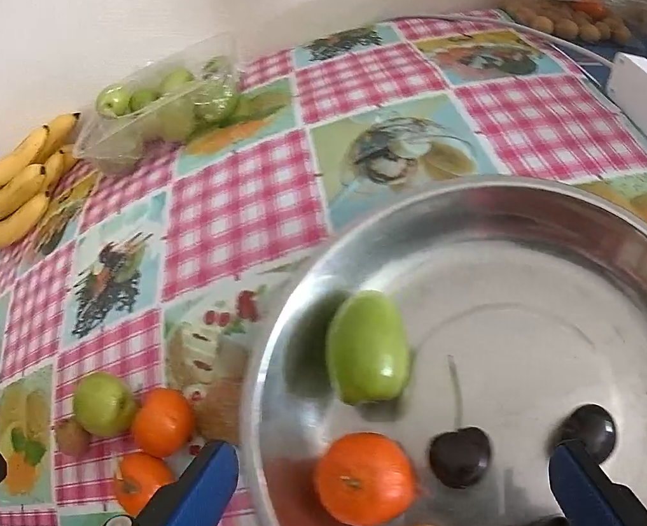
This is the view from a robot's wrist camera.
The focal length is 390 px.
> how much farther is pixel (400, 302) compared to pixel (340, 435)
0.028m
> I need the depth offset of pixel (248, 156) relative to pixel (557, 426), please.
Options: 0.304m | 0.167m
0.167m
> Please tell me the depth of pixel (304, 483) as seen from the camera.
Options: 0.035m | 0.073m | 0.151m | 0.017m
0.151m
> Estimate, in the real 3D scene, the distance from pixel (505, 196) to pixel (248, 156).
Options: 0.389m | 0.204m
0.204m
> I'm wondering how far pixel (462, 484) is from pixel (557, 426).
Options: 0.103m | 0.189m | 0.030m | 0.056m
0.056m
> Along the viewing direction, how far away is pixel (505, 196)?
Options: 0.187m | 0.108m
0.187m
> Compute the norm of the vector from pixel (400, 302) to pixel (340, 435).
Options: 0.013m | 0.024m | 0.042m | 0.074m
0.074m
